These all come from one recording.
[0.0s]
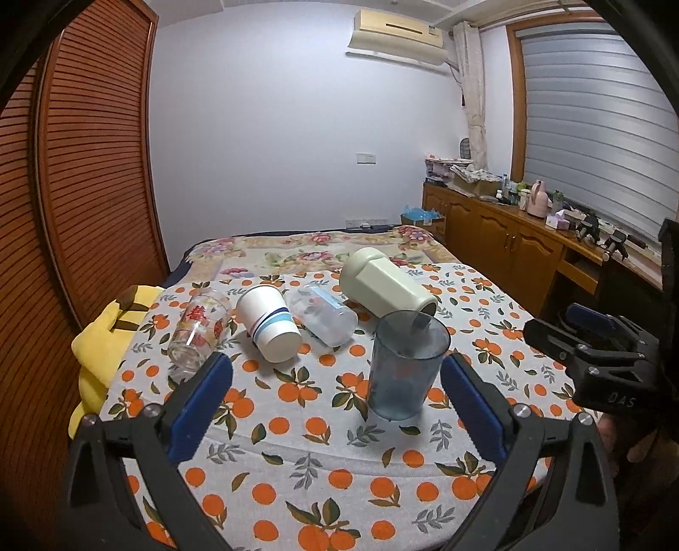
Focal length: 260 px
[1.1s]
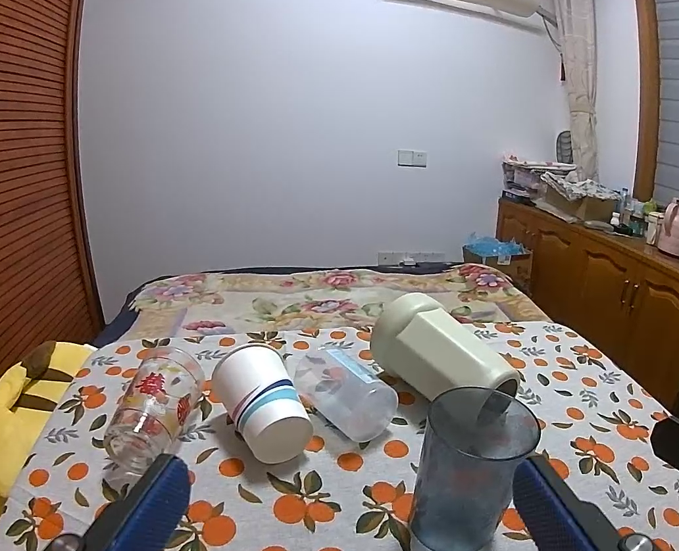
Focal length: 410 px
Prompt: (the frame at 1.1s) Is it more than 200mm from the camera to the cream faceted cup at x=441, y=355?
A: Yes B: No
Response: A

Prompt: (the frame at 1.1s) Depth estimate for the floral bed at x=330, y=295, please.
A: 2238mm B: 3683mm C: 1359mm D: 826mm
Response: C

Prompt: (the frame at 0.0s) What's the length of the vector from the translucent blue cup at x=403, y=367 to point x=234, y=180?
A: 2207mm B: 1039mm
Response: A

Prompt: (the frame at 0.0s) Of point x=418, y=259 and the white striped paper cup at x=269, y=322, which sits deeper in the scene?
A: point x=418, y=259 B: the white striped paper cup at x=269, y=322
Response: A

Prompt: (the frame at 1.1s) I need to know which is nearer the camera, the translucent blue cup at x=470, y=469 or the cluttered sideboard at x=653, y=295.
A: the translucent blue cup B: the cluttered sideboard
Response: A

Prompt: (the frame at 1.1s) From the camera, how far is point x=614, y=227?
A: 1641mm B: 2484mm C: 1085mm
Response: A

